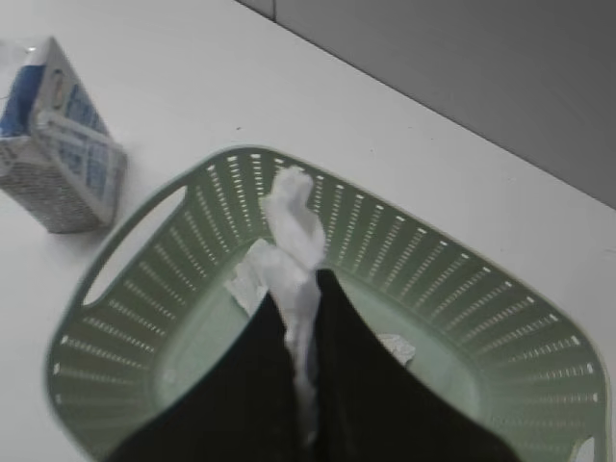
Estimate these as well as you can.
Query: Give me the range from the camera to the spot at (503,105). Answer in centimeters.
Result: About 30.6 centimeters.
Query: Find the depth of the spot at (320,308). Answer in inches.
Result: About 3.9 inches.
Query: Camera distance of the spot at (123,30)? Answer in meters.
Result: About 0.384 meters.
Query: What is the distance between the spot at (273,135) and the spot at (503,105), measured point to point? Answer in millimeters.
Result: About 155 millimeters.
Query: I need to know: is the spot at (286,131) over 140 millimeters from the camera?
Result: Yes.
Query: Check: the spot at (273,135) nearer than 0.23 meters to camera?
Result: No.
